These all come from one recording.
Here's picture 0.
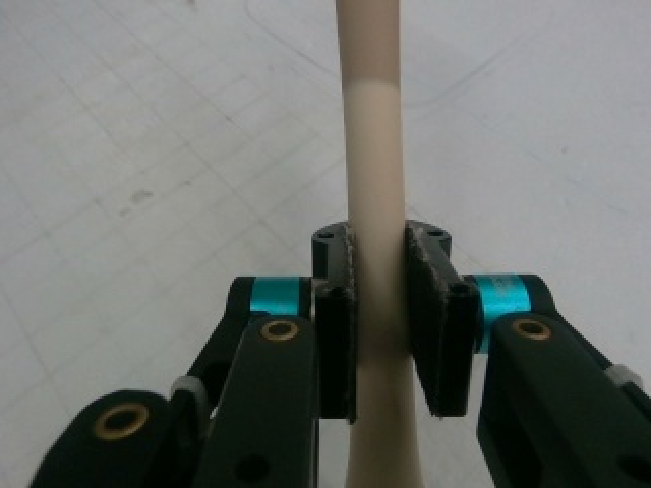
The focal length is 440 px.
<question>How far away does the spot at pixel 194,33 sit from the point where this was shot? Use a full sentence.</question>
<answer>The distance from the camera to the spot at pixel 194,33 comes out to 25.2 centimeters.</answer>
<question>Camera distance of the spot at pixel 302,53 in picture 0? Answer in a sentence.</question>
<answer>Seen from the camera, the spot at pixel 302,53 in picture 0 lies at a depth of 23.7 centimeters.</answer>
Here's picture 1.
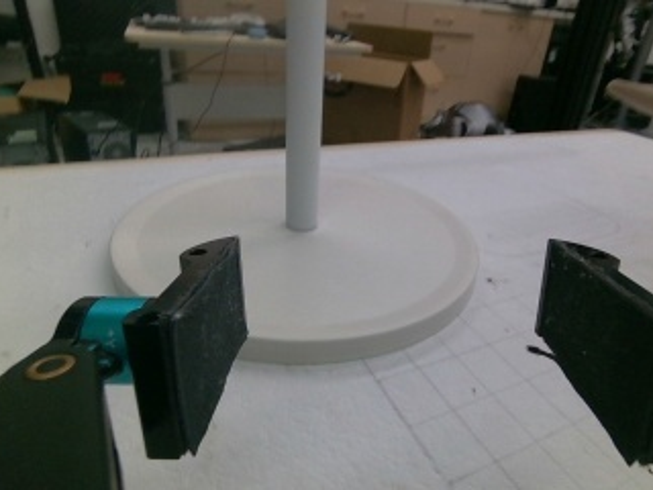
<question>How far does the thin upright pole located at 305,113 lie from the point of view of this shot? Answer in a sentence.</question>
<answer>The range from the camera to the thin upright pole located at 305,113 is 23.3 centimeters.</answer>
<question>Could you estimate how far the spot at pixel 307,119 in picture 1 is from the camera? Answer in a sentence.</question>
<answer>The distance from the camera to the spot at pixel 307,119 in picture 1 comes out to 23.5 centimeters.</answer>
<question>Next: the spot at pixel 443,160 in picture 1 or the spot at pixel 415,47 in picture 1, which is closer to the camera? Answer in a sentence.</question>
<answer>Out of the spot at pixel 443,160 in picture 1 and the spot at pixel 415,47 in picture 1, closest to the camera is the spot at pixel 443,160 in picture 1.</answer>
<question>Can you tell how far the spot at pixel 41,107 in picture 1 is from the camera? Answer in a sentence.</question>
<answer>The distance from the camera to the spot at pixel 41,107 in picture 1 is 211.8 centimeters.</answer>
